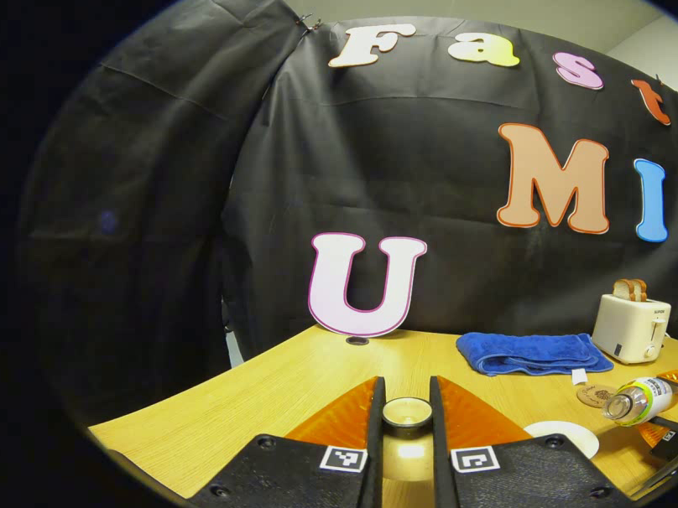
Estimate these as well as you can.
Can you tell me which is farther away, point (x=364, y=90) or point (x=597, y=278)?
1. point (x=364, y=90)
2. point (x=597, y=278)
1.
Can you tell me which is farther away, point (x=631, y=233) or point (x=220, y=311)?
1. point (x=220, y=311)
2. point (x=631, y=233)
1.
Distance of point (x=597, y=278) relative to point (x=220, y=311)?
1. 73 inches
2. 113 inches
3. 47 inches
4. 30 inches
3.
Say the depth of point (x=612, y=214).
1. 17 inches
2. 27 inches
1.
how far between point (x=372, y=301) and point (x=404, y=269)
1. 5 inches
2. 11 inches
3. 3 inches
1.
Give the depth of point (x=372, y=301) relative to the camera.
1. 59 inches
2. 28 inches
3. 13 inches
2.
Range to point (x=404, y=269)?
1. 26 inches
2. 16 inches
1.
